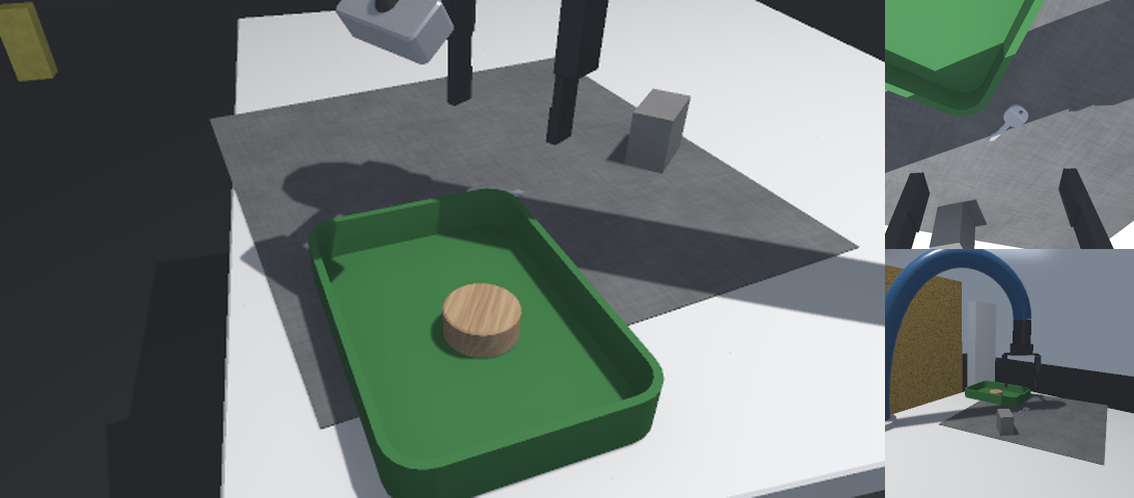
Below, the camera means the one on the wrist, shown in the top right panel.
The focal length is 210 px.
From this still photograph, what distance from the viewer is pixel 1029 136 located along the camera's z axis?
21.9cm

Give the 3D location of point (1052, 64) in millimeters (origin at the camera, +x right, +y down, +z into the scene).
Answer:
(36, -51, 179)

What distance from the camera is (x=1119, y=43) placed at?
6.89 inches

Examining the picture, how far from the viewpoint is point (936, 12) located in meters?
0.145

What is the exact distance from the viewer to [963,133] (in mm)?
209

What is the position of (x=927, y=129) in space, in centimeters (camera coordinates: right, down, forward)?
(-8.1, 0.5, 20.2)

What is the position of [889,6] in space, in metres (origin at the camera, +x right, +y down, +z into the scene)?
(-0.083, -0.081, 0.139)

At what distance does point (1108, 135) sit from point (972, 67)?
160mm

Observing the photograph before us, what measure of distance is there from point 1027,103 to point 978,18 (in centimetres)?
8.4

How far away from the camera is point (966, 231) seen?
261 mm

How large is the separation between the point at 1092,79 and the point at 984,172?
150 mm

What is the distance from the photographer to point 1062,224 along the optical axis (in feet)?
1.055

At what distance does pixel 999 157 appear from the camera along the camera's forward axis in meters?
0.232

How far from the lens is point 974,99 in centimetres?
16.6

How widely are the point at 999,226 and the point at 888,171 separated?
17.6cm

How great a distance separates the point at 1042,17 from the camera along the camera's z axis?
6.20 inches

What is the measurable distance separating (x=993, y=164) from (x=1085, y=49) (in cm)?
14.8
